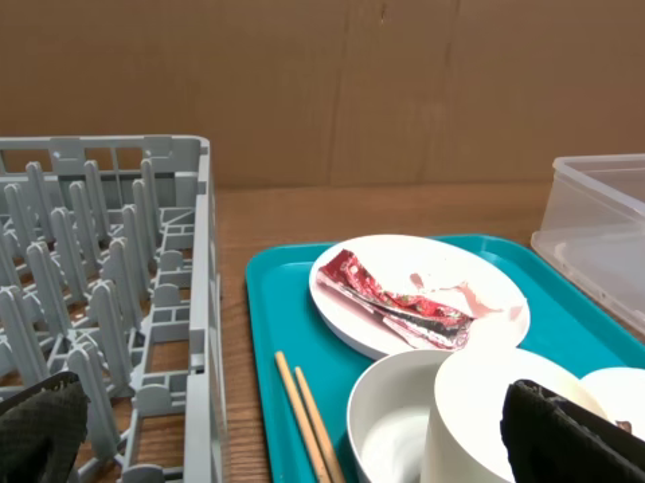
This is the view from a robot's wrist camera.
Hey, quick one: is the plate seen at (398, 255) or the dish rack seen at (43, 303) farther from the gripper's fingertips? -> The plate
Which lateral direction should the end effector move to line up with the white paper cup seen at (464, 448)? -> Right
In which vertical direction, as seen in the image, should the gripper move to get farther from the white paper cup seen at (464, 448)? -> Up
